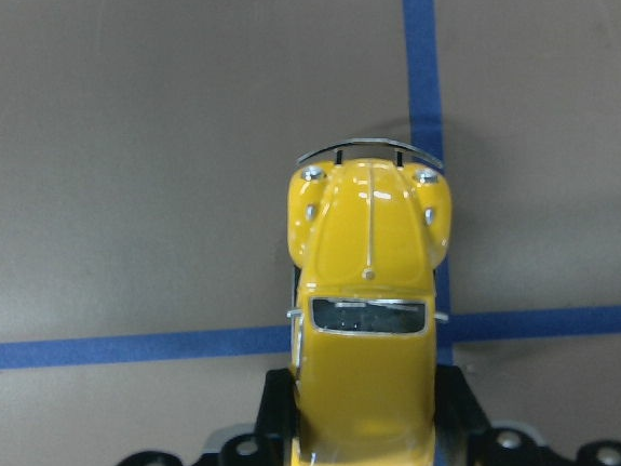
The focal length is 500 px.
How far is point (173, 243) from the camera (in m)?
0.178
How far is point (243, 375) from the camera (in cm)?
18.2
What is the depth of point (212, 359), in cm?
18.1
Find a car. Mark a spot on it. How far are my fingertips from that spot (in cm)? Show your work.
Where the fingertips would meet: at (361, 401), depth: about 16.0 cm
Car: at (369, 285), depth: about 13.2 cm
Ahead = object depth - fingertip depth = 13.2 - 16.0 = -2.8 cm
Right of the fingertips: about 0.0 cm
Down from the fingertips: about -4.0 cm
Straight-line distance = sqrt(ahead^2 + right^2 + down^2) = sqrt((-2.8)^2 + 0.0^2 + (-4.0)^2) = 4.9 cm
